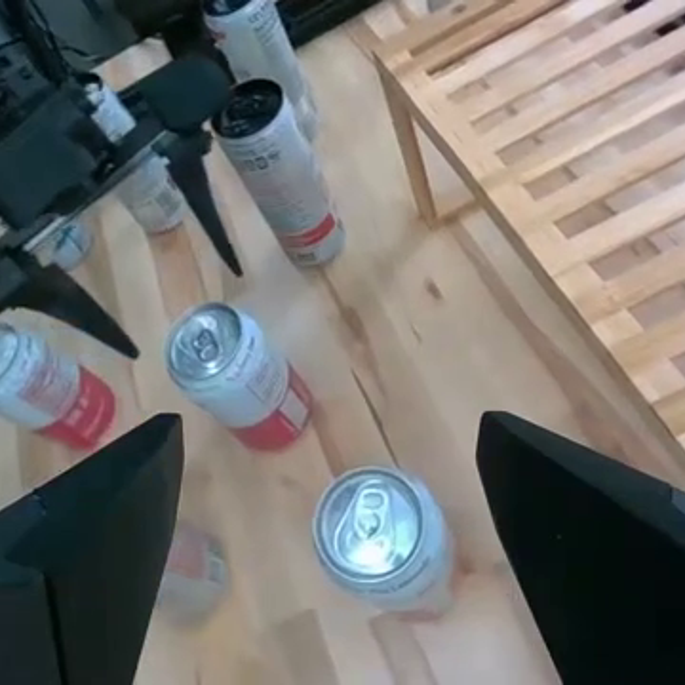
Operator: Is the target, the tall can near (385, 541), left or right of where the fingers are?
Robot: right
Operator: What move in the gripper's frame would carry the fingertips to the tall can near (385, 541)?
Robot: right: 3.5 cm / down: 13.3 cm / forward: 14.1 cm
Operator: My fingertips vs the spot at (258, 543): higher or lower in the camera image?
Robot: higher
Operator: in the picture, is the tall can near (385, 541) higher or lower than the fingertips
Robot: lower
